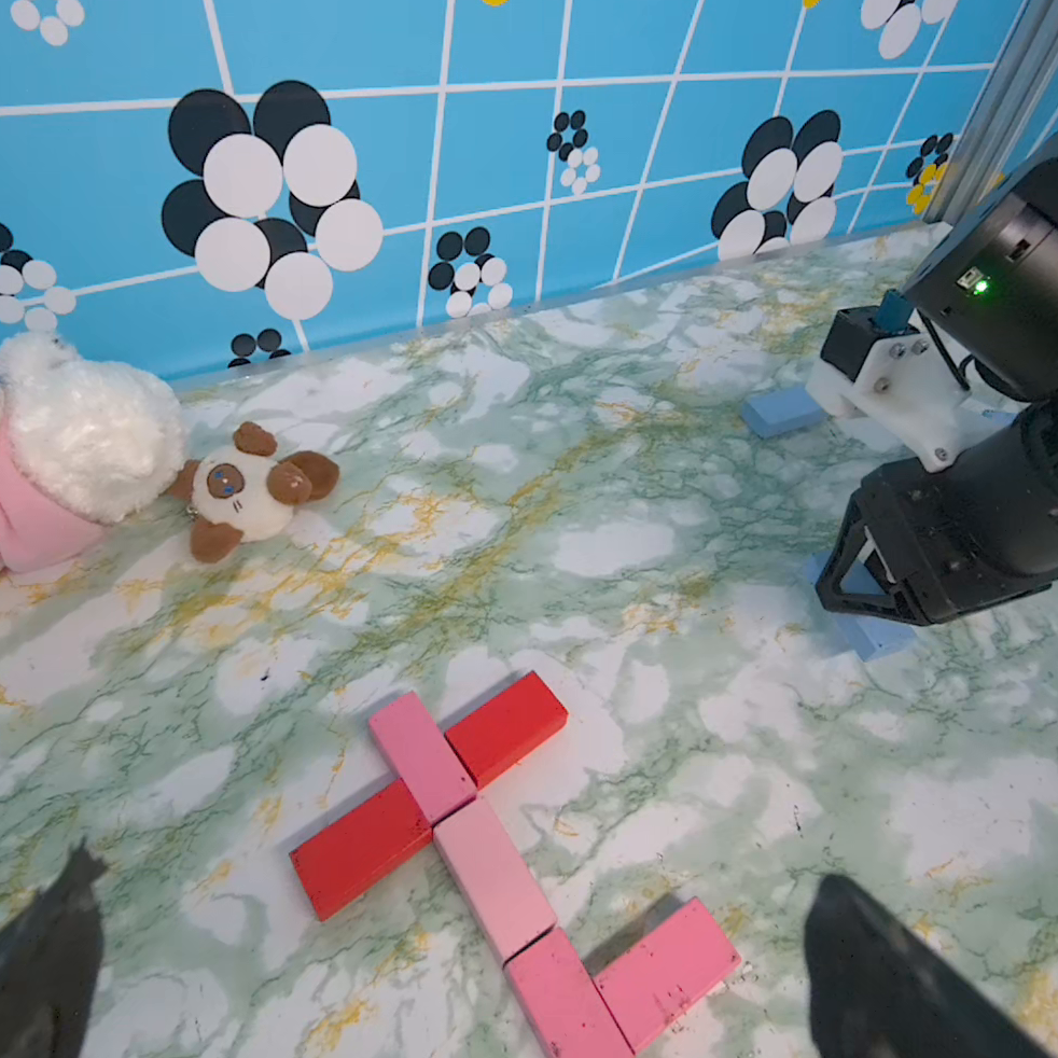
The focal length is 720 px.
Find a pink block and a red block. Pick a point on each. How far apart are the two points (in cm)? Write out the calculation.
Pink block: pixel (667, 970), depth ≈ 31.1 cm
Red block: pixel (511, 722), depth ≈ 38.3 cm
Difference in the image plane ≈ 9.9 cm
Depth difference = 38.3 − 31.1 = 7.2 cm
Straight-line distance = √(difference in the image plane² + depth difference²) = √(9.9² + 7.2²) = 12.2 cm
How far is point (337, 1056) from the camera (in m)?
0.299
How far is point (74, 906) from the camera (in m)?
0.091
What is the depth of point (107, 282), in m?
0.536
